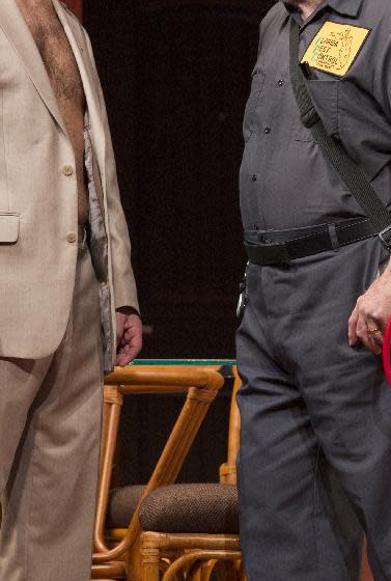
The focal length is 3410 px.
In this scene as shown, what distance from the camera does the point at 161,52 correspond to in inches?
479

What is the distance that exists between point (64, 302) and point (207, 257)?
6615 mm

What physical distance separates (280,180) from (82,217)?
1.15ft

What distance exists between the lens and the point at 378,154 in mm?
5838

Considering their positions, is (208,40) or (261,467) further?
(208,40)

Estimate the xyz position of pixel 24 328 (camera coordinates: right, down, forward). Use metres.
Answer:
(-0.28, 0.06, 5.59)

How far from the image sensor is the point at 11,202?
18.5 feet

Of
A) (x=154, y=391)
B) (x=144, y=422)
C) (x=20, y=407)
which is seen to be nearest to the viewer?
(x=20, y=407)

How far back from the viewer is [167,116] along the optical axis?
12207 millimetres

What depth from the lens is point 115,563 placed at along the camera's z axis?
711cm

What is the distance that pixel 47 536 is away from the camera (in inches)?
225

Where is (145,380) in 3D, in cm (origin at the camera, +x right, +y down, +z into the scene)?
(-10, 19, 712)

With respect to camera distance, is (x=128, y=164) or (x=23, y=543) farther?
(x=128, y=164)

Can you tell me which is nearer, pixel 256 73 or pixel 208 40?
pixel 256 73

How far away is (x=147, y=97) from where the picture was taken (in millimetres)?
12144

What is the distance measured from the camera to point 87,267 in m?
5.89

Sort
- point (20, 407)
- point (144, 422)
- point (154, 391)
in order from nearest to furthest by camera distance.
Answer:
1. point (20, 407)
2. point (154, 391)
3. point (144, 422)

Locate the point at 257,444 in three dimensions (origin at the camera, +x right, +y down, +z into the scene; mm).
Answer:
(109, 270, 5983)

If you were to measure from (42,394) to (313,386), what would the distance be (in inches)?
18.2

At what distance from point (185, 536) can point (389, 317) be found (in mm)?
1131

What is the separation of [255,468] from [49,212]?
0.64 meters

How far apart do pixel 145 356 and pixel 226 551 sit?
5346mm

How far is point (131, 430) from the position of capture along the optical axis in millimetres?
11926
